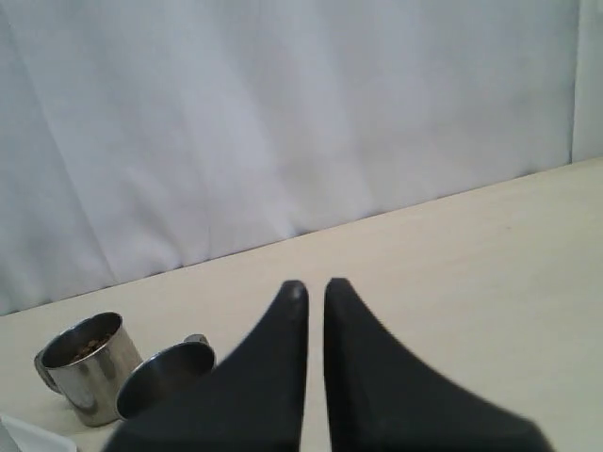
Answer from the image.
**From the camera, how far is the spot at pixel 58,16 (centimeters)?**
61 cm

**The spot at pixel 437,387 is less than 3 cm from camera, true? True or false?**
false

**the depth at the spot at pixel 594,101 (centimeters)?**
65 cm

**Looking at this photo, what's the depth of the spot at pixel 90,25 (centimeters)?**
61 cm

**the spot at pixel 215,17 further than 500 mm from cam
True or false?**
true

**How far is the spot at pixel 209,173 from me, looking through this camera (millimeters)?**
693 mm

